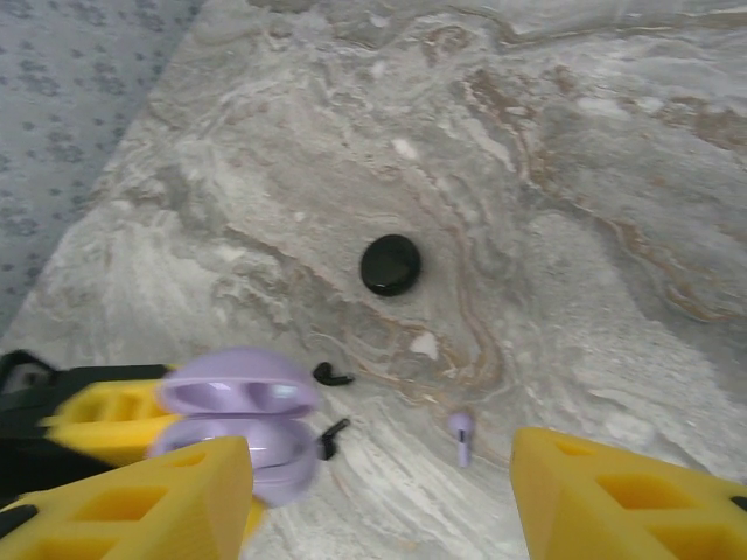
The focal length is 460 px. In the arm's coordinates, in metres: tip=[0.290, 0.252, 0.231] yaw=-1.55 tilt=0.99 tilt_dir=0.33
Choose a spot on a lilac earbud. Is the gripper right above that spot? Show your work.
Lilac earbud: pixel (460, 420)
Spot straight below the gripper: (527, 487)
Offset right in the image ≈ -0.035 m
Offset up in the image ≈ 0.039 m
Image right, in the arm's axes = (cos(yaw), sin(yaw)) = (cos(-1.55), sin(-1.55)) = (0.021, -1.000)
Image up, in the arm's axes = (-sin(yaw), cos(yaw)) = (1.000, 0.021)
Move = offset right × image right + offset up × image up = -0.035 × (0.021, -1.000) + 0.039 × (1.000, 0.021) = (0.038, 0.036) m
Goal = tip + move = (0.290, 0.252) + (0.038, 0.036) = (0.328, 0.288) m
Length of the move = √(0.038² + 0.036²) = 0.052 m
Lined up (within 0.02 m)? 0.052 ≥ 0.02, so no
